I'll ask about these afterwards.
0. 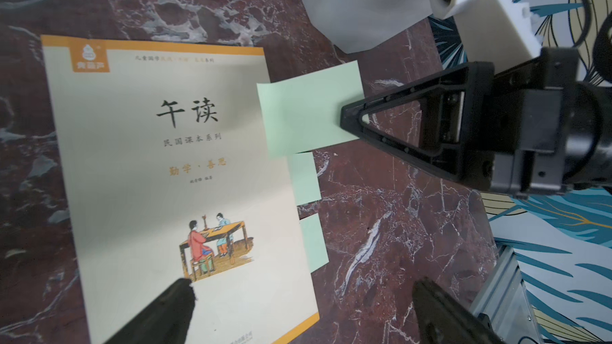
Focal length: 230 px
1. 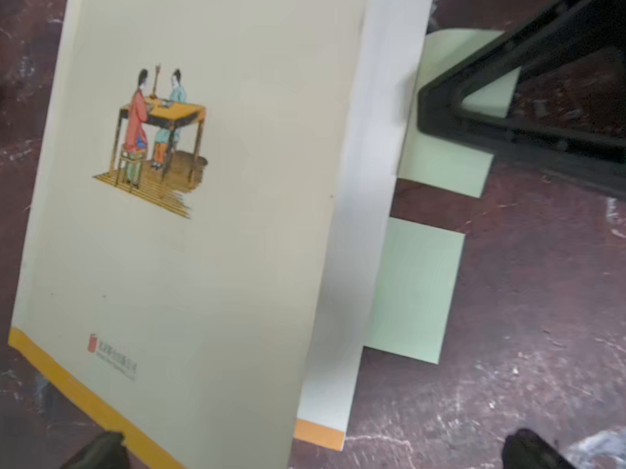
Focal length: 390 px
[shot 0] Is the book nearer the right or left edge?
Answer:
Left.
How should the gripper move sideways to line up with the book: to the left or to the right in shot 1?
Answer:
Left.
